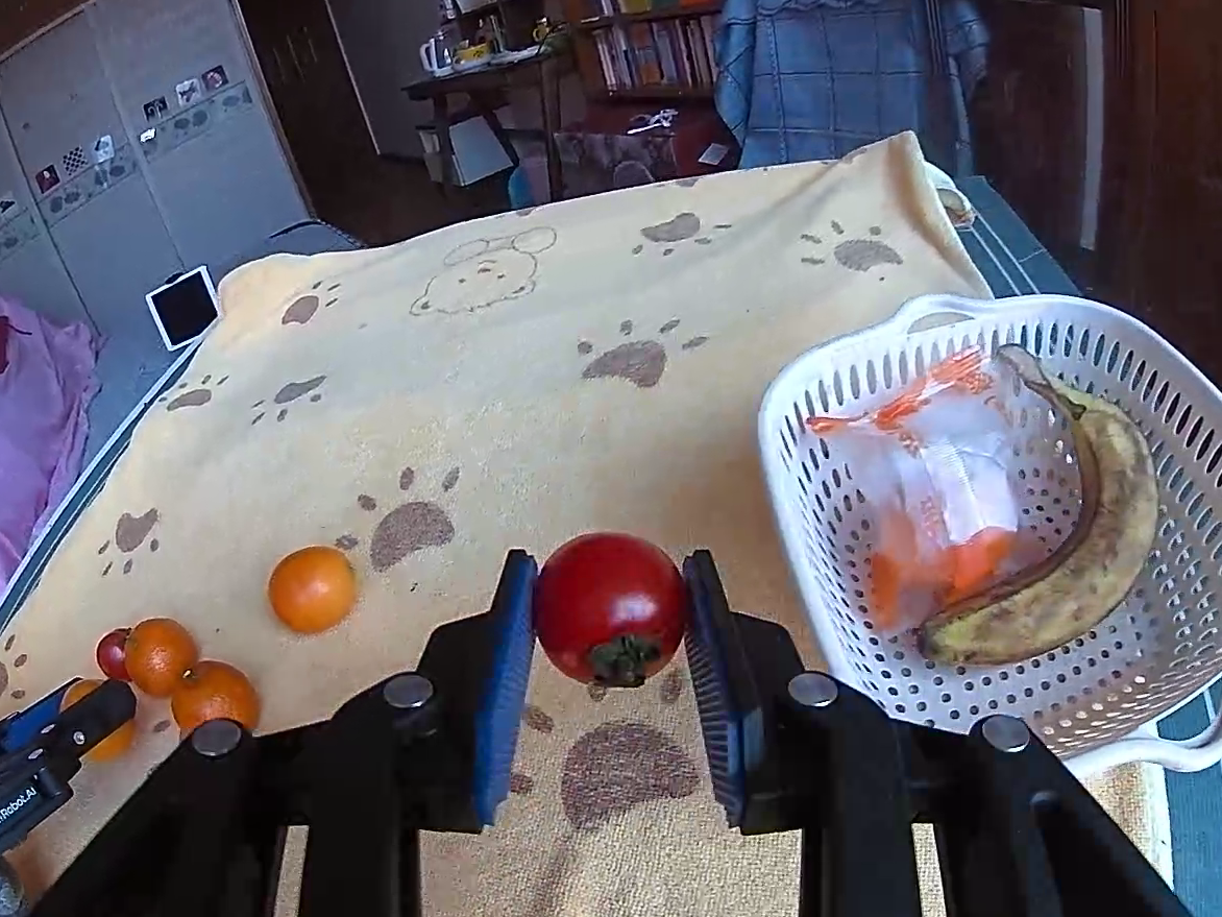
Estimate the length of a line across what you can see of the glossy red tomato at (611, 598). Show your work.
Real span ~ 2.8 cm
Opposite edges: (611, 532), (611, 688)
Apparent span = 688 - 532 = 156 px
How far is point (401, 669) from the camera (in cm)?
23.7
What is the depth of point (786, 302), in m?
0.351
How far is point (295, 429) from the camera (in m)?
0.373
